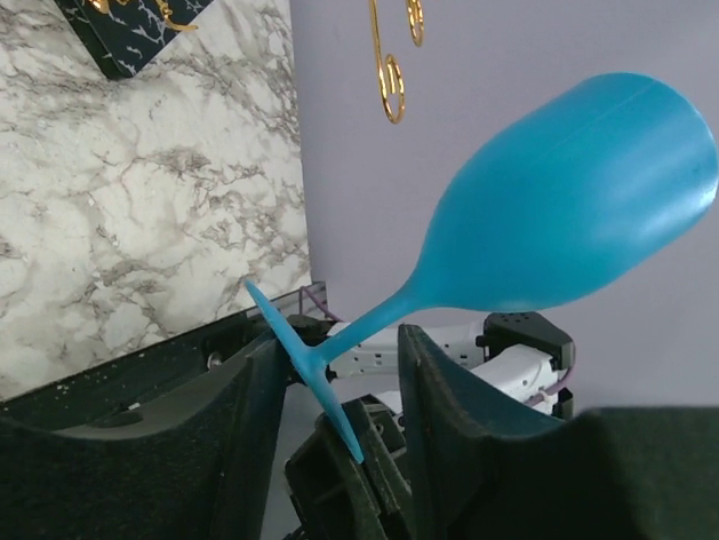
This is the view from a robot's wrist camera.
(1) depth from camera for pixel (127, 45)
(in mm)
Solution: 439
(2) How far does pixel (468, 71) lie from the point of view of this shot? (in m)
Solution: 0.789
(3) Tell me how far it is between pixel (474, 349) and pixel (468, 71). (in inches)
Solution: 20.6
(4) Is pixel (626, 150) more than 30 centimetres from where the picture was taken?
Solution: Nope
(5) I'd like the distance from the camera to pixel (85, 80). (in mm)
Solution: 415
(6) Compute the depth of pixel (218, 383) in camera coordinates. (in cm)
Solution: 9.3
